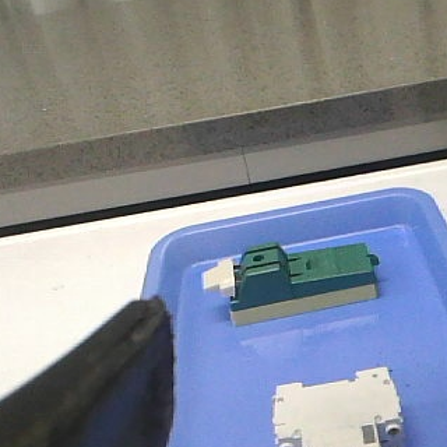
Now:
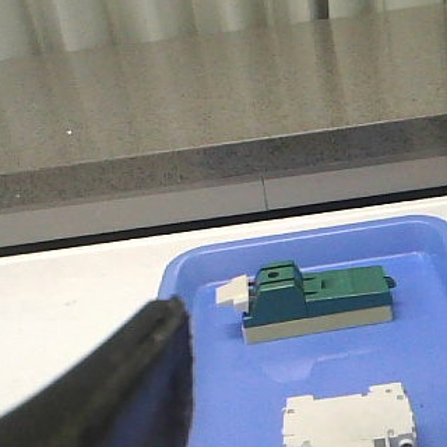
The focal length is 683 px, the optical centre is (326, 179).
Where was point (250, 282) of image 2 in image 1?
[236, 266]
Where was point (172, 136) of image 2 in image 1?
[149, 112]
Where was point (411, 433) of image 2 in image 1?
[398, 418]
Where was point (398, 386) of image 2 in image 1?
[385, 370]
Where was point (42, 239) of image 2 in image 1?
[25, 221]
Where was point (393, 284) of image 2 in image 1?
[376, 261]
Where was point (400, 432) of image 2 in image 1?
[387, 417]
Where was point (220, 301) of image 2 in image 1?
[206, 286]
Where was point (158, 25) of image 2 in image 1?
out of view
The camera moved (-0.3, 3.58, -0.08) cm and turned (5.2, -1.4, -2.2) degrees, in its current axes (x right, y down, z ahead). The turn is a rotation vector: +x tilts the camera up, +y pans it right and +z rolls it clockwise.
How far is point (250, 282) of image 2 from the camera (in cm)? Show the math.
In image 1: (236, 266)
Lens distortion: small
Corrected for the turn = (236, 266) rotated by (-5.2, 1.4, 2.2) degrees = (247, 326)
Shift in y = 326 - 282 = 44 px
Pixels from centre = 326 - 179 = 147 px
Depth = (focal length · move down - pixels from centre · move ahead) / shift = (683 · 3.58 - 147 · (-0.08)) / 44 = (2445.14 - (-11.76)) / 44 = 2456.9 / 44 = 55.8 cm
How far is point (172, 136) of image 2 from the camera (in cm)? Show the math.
In image 1: (149, 112)
Lens distortion: small
Corrected for the turn = (149, 112) rotated by (-5.2, 1.4, 2.2) degrees = (169, 168)
Shift in y = 168 - 136 = 32 px
Pixels from centre = 168 - 179 = -11 px
Depth = (focal length · move down - pixels from centre · move ahead) / shift = (683 · 3.58 - (-11) · (-0.08)) / 32 = (2445.14 - 0.88) / 32 = 2444.26 / 32 = 76.4 cm
